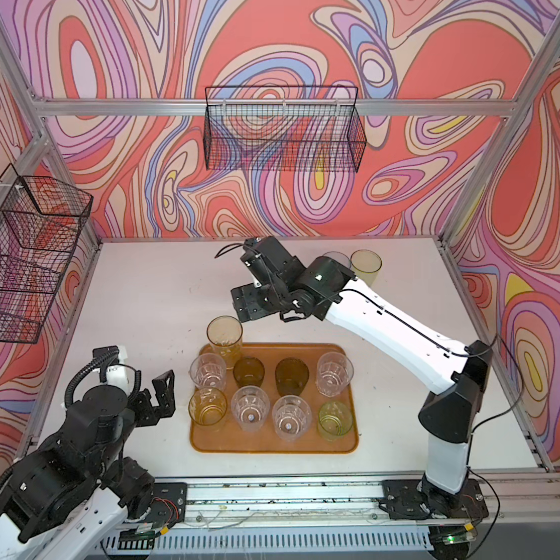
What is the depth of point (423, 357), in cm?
47.0
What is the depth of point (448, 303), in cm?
107.2
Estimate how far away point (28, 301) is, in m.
0.77
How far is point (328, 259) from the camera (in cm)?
54.4
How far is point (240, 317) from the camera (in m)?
0.69
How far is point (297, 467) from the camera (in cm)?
80.1
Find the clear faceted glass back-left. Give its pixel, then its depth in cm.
(209, 370), 91.2 cm
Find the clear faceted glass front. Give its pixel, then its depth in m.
(250, 405), 0.870 m
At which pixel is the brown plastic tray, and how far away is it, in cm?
(288, 409), 82.3 cm
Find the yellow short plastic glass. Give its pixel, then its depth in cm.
(207, 406), 87.0 cm
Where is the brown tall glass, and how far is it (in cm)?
(291, 374), 85.6 cm
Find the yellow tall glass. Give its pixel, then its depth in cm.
(223, 332), 84.1 cm
